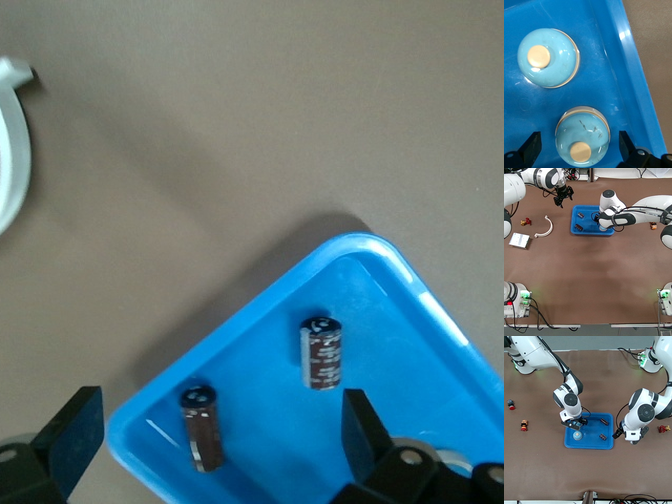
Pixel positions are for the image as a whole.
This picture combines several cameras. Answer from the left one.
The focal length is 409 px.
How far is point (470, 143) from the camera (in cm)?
27.8
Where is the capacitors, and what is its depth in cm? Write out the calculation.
Position in the image: (323, 352)
Opposite edges: (321, 317), (321, 389)
Apparent size = 389 - 317 = 72 px
True size ~ 5.2 cm
Depth = focal length * true size / apparent size = 409 * 5.2 / 72 = 29.5 cm
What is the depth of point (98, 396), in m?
0.147
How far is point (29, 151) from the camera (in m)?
0.271
